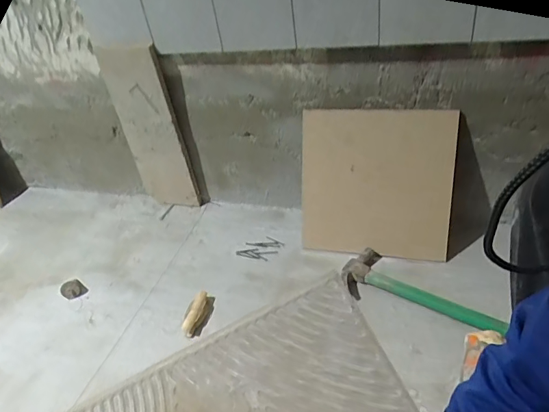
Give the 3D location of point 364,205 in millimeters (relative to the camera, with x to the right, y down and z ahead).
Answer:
(202, -1, 958)

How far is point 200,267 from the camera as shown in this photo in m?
0.93

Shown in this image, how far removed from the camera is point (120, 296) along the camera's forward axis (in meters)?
0.89

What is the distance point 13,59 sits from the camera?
1.01m

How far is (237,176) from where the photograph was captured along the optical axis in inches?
40.41

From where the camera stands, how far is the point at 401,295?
2.610ft

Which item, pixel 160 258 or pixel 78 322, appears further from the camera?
pixel 160 258

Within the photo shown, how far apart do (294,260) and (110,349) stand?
38.7 centimetres

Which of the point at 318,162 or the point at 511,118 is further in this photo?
the point at 318,162

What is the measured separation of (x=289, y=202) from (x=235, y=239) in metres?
0.16

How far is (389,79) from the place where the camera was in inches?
29.90

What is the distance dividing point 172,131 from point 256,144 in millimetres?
198

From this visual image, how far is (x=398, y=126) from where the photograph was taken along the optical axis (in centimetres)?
78.2

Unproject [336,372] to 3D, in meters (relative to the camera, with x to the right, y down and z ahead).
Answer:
(0.051, 0.137, 0.351)

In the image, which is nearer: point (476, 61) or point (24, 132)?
point (476, 61)

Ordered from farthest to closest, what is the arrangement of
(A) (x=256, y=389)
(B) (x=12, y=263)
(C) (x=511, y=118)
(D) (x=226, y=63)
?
(B) (x=12, y=263), (D) (x=226, y=63), (C) (x=511, y=118), (A) (x=256, y=389)

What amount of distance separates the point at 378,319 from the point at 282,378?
1.483ft

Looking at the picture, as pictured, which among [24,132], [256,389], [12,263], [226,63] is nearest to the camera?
[256,389]

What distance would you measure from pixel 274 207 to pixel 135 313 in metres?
0.40

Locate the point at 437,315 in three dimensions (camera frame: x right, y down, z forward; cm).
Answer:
(28.8, 19.4, 75.4)

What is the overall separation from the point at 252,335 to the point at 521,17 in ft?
1.64

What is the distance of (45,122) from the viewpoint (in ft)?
3.61

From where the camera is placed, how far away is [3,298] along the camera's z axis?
36.61 inches
